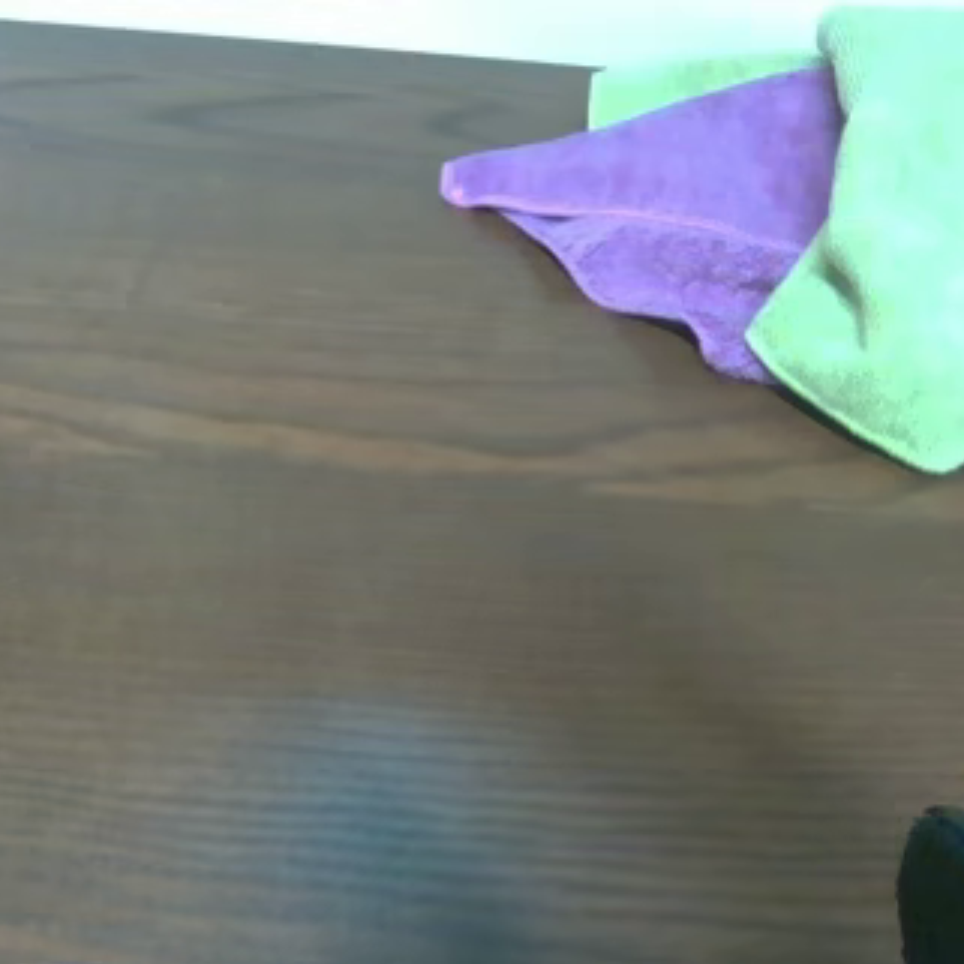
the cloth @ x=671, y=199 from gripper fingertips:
0.355 m
